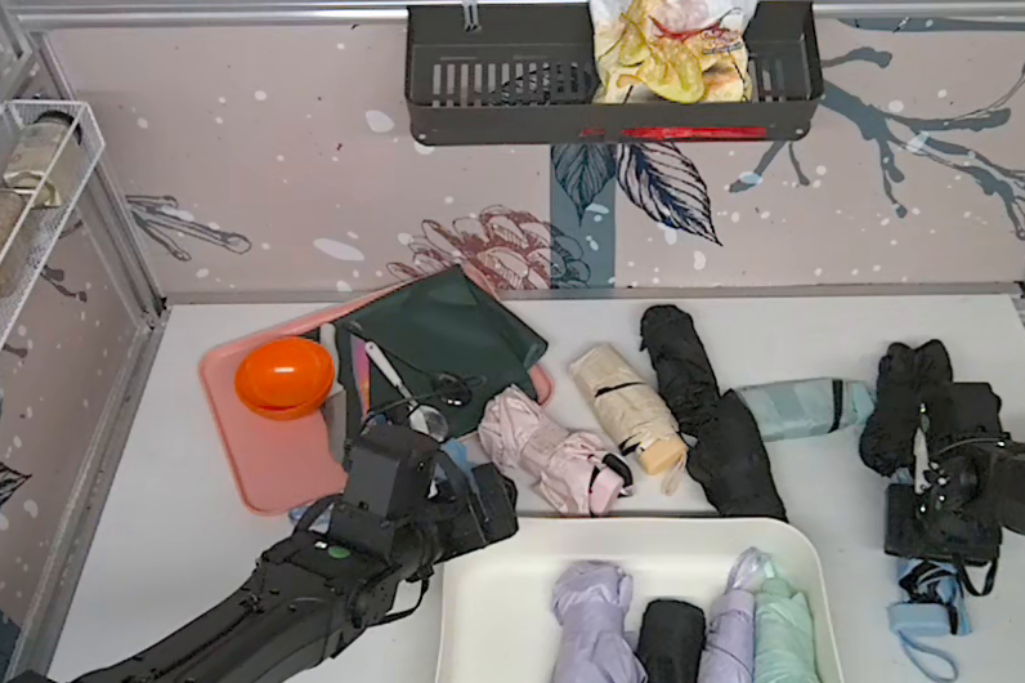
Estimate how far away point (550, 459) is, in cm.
100.5
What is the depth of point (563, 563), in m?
0.967
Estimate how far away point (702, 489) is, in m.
1.004
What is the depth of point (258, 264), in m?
1.240
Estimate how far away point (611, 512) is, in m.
1.008
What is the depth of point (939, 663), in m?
0.906
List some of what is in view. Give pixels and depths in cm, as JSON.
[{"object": "beige folded umbrella", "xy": [622, 405], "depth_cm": 107.0}, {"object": "orange bowl", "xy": [285, 379], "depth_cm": 109.7}, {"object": "long black folded umbrella", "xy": [728, 461], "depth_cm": 101.0}, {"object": "pink plastic tray", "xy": [272, 461], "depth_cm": 107.1}, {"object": "dark green cloth pouch", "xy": [446, 326], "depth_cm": 119.6}]
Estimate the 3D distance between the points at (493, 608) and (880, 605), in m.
0.387
